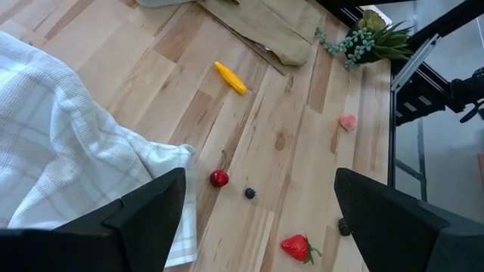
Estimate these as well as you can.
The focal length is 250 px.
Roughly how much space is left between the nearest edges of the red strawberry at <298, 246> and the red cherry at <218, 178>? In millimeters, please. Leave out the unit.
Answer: 115
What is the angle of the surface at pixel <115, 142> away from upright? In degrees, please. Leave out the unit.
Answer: 62
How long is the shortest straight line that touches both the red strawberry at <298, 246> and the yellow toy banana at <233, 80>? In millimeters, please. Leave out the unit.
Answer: 220
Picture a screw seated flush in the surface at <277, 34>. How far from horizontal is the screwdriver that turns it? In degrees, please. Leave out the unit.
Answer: 83
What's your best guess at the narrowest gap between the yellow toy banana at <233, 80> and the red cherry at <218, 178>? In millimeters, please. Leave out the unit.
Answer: 133
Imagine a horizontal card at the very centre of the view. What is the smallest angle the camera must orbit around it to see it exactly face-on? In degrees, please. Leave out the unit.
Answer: 33
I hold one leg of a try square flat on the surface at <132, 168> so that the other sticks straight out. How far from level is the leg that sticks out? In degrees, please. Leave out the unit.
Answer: 58
